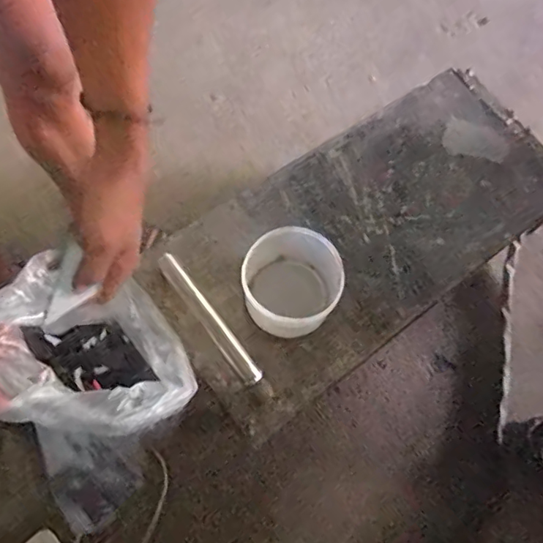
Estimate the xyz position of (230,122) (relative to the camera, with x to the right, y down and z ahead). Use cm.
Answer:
(-8.7, -32.2, 112.1)

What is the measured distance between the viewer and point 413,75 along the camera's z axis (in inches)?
47.47

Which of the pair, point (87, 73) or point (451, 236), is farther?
point (451, 236)

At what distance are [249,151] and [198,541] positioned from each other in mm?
761

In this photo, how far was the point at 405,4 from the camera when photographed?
1.280 m

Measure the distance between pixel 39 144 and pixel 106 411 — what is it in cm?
41.3

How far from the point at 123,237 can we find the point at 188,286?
15.4cm

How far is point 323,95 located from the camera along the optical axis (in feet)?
3.808

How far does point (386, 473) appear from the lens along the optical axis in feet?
2.960

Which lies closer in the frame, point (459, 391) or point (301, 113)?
point (459, 391)

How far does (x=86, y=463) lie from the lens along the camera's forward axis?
67.5 centimetres

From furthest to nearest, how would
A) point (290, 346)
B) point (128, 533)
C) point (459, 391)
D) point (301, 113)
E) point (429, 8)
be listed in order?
point (429, 8)
point (301, 113)
point (459, 391)
point (128, 533)
point (290, 346)

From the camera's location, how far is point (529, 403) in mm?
908

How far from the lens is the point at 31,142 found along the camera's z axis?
29.30 inches

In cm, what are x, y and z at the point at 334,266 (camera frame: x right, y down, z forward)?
(7.4, -0.5, 60.0)

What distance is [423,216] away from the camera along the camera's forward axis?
27.83 inches

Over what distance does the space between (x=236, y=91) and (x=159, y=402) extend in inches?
33.25

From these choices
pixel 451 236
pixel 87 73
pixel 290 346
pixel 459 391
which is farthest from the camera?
pixel 459 391

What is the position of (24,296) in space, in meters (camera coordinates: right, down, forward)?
(-0.273, 0.028, 0.576)

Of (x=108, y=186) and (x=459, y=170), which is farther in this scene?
(x=459, y=170)

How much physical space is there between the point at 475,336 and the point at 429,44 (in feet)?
2.414

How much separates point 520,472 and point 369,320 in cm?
47.0

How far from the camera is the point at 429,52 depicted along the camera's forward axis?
123.9 cm
